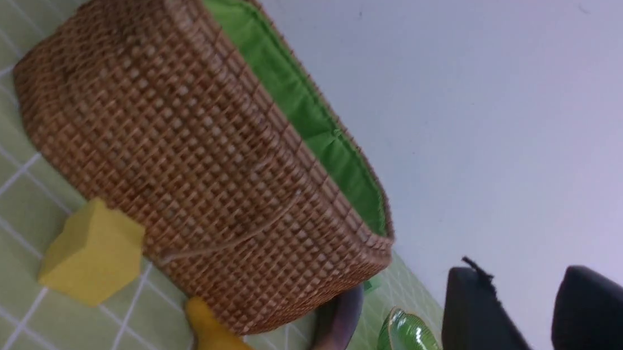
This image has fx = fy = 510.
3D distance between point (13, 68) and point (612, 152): 0.765 m
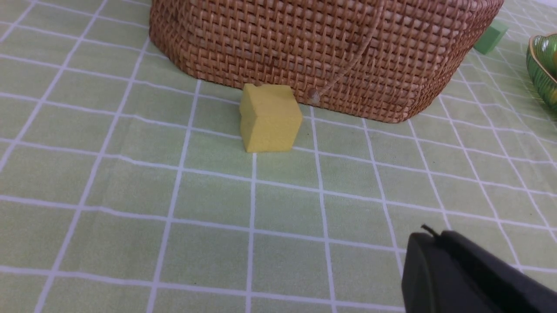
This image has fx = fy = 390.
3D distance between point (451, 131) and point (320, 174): 0.176 m
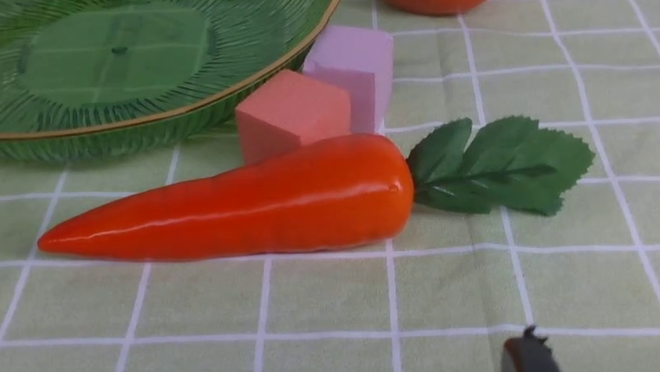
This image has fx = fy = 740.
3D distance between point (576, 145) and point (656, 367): 0.079 m
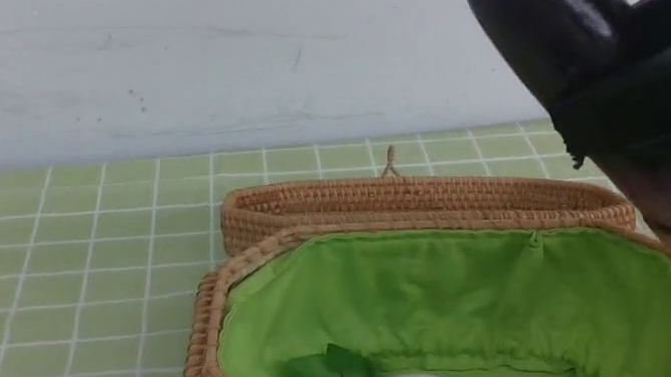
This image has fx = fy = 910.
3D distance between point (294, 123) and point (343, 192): 0.178 m
